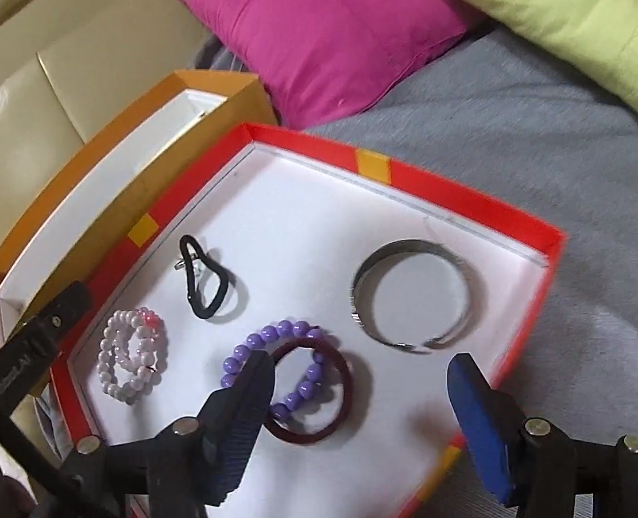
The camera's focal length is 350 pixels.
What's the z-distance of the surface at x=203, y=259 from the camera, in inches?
9.4
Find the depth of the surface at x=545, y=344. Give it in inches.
5.8
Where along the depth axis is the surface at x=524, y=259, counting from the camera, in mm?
171
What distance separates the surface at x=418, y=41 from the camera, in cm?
30.6
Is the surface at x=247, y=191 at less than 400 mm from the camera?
yes
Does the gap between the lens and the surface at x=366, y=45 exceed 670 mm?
no
